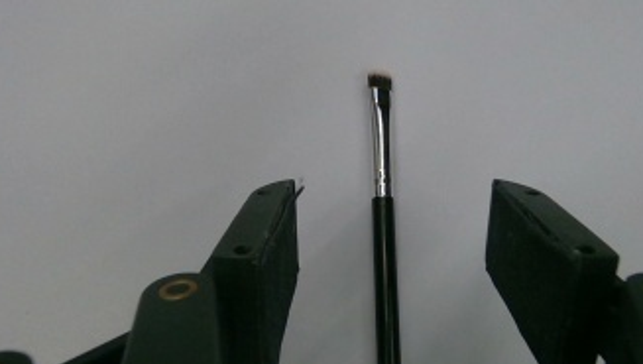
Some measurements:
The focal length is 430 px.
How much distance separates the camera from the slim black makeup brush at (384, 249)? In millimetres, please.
139

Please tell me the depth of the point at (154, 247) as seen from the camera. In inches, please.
5.9

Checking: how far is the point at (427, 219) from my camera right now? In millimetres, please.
142

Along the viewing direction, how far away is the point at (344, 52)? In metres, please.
0.164

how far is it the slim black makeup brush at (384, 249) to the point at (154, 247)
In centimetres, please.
7.9

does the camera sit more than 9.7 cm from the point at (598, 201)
yes

